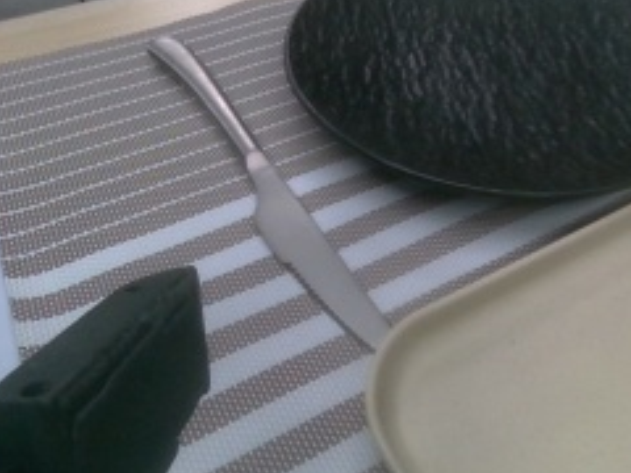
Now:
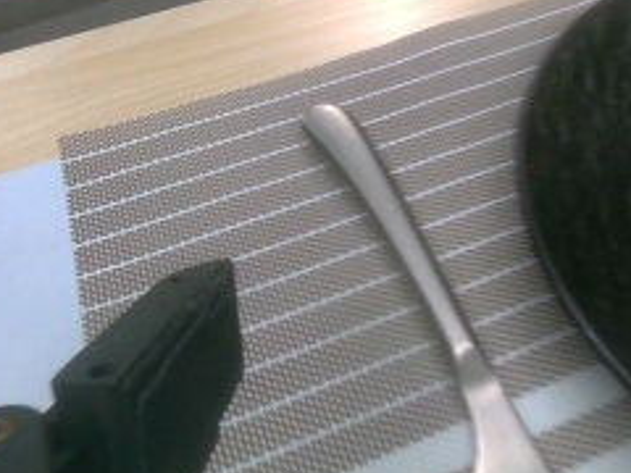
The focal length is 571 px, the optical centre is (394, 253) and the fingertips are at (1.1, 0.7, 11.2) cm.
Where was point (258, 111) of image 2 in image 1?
[118, 50]
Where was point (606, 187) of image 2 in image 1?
[347, 63]
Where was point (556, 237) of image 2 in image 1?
[305, 81]
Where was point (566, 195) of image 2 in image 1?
[318, 63]
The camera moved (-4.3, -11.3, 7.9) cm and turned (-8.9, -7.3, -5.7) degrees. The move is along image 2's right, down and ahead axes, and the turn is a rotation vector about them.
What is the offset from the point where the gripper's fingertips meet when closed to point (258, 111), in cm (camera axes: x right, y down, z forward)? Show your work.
Same point in image 1: (118, 50)
Lens distortion: small
Corrected for the turn = (118, 50) rotated by (8.9, 7.3, 5.7) degrees = (213, -67)
Shift in y = -67 - 111 = -178 px
Pixels from centre = -67 - 253 = -320 px
Depth = (focal length * move down - pixels from centre * move ahead) / shift = (571 * (-11.3) - (-320) * 7.9) / (-178) = (-6452.3 - (-2528)) / (-178) = -3924.3 / (-178) = 22.0 cm
Right of the camera = (x - centre x) * depth / focal length = (258 - 394) * 22.0 / 571 = -5.2 cm
Down from the camera = (y - centre y) * depth / focal length = (111 - 253) * 22.0 / 571 = -5.5 cm
From the fingertips = (right, down, depth) - fingertips = (-5.2, -5.5, 22.0) - (1.1, 0.7, 11.2) = (-6.3, -6.2, 10.8) cm
Between the fingers? no
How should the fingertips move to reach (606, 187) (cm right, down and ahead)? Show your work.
Same point in image 1: (347, 63)
Lens distortion: small
Corrected for the turn = (347, 63) rotated by (8.9, 7.3, 5.7) degrees = (444, -42)
Shift in y = -42 - 187 = -229 px
Pixels from centre = -42 - 253 = -295 px
Depth = (focal length * move down - pixels from centre * move ahead) / shift = (571 * (-11.3) - (-295) * 7.9) / (-229) = (-6452.3 - (-2330.5)) / (-229) = -4121.8 / (-229) = 18.0 cm
Right of the camera = (x - centre x) * depth / focal length = (606 - 394) * 18.0 / 571 = 6.7 cm
Down from the camera = (y - centre y) * depth / focal length = (187 - 253) * 18.0 / 571 = -2.1 cm
From the fingertips = (right, down, depth) - fingertips = (6.7, -2.1, 18.0) - (1.1, 0.7, 11.2) = (5.6, -2.8, 6.8) cm
Between the fingers? no
